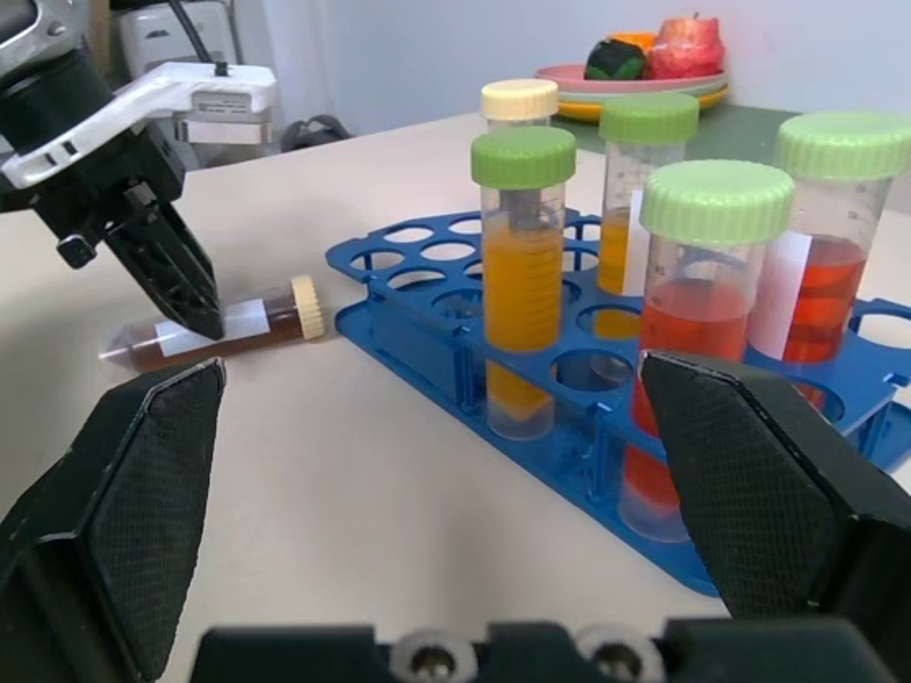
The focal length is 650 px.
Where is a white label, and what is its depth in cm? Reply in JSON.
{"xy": [788, 254], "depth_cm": 19.7}
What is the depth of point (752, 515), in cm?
7.3
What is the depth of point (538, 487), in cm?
23.4
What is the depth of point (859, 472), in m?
0.064
